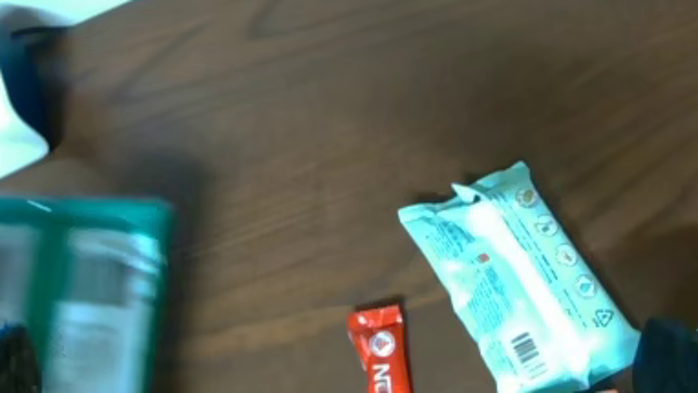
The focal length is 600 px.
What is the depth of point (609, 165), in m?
0.366
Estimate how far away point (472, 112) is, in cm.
41.0
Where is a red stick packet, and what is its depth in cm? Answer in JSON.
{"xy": [373, 324], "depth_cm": 36.6}
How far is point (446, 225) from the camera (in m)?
0.357
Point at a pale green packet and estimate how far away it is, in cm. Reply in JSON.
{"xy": [556, 339], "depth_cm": 31.9}
